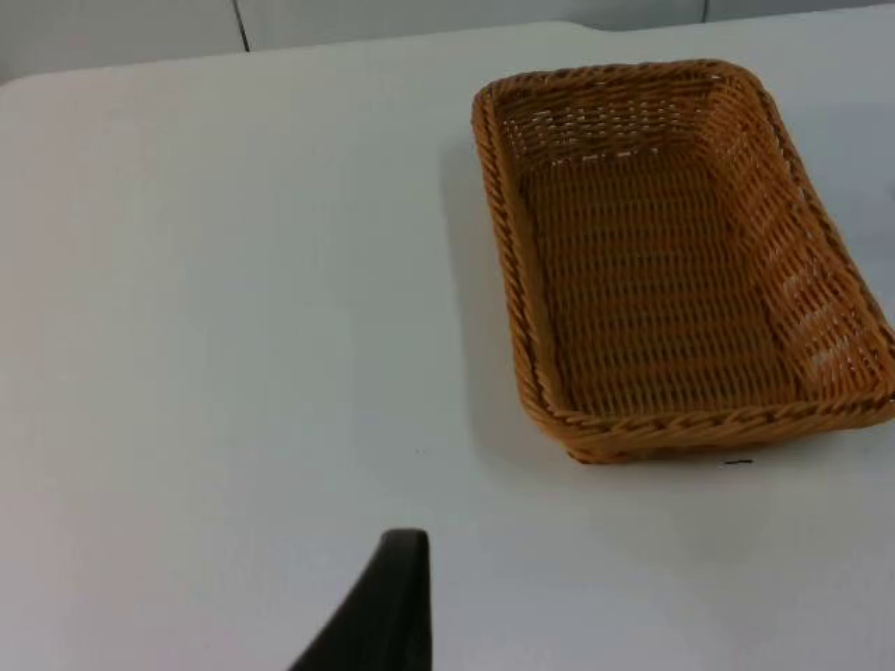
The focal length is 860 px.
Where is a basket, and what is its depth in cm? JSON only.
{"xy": [699, 427], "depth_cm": 39.9}
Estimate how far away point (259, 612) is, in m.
0.414
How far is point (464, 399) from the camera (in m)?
0.489
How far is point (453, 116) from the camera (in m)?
0.662
